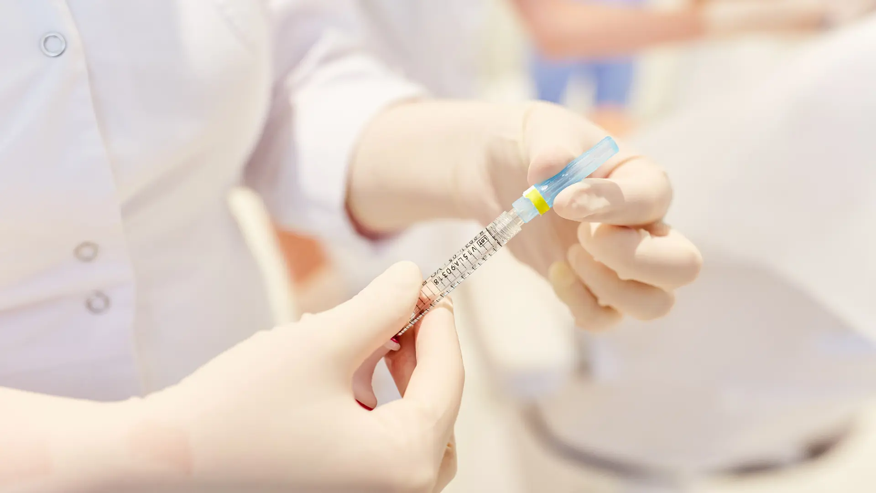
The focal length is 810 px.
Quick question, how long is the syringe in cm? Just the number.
12.4
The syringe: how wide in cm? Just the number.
1.1
